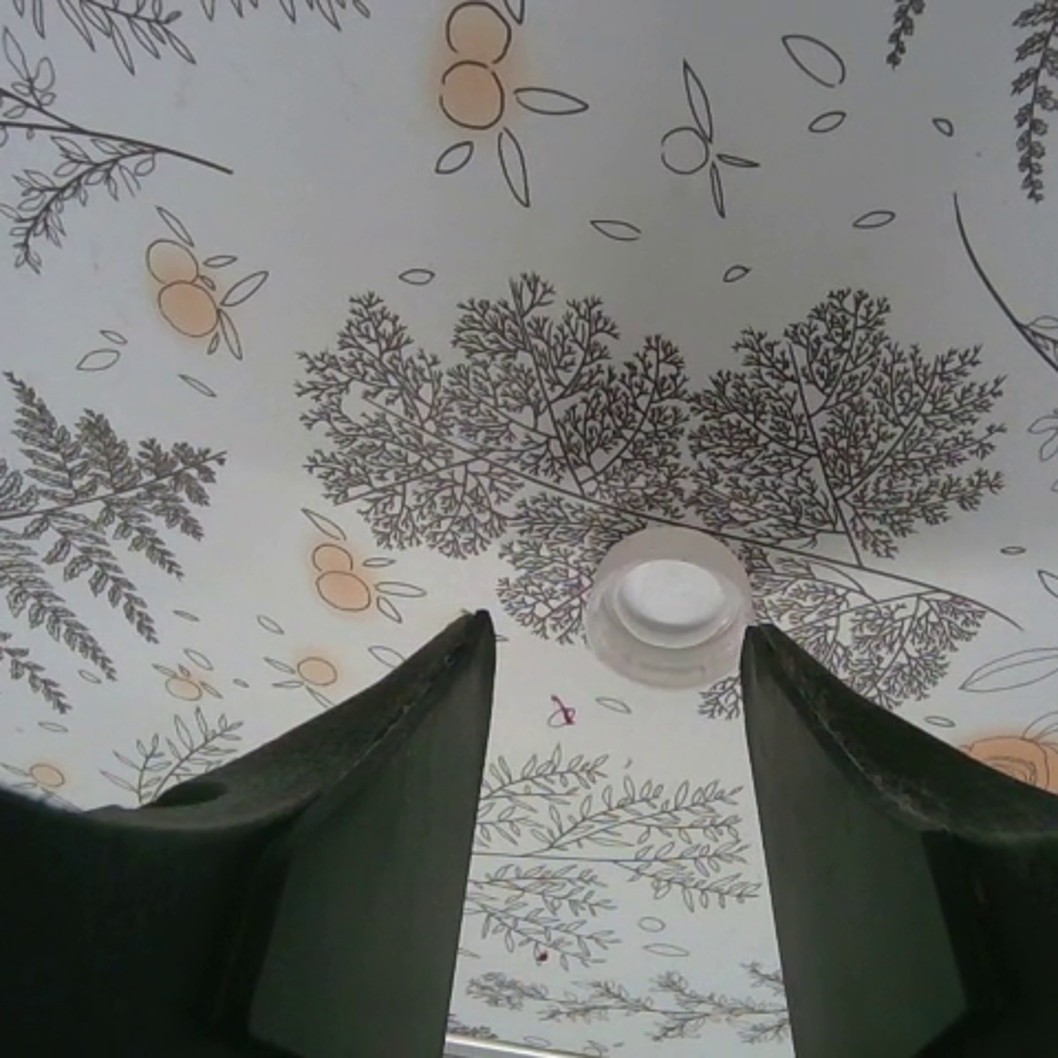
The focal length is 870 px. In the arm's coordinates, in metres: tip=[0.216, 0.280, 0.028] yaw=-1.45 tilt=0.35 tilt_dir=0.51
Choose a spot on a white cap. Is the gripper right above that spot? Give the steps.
White cap: pixel (666, 605)
Going straight down, the gripper lands at: (624, 599)
Error right in the image ≈ 0.007 m
Error up in the image ≈ -0.001 m
Image right, in the arm's axes = (cos(yaw), sin(yaw)) = (cos(-1.45), sin(-1.45)) = (0.121, -0.993)
Image up, in the arm's axes = (-sin(yaw), cos(yaw)) = (0.993, 0.121)
Move = error right × image right + error up × image up = 0.007 × (0.121, -0.993) + (-0.001) × (0.993, 0.121) = (0.000, -0.007) m
Target = tip + move = (0.216, 0.280) + (0.000, -0.007) = (0.216, 0.273) m
Length of the move = √(0.000² + (-0.007)²) = 0.007 m
Lined up (within 0.02 m)? 0.007 < 0.02, so yes
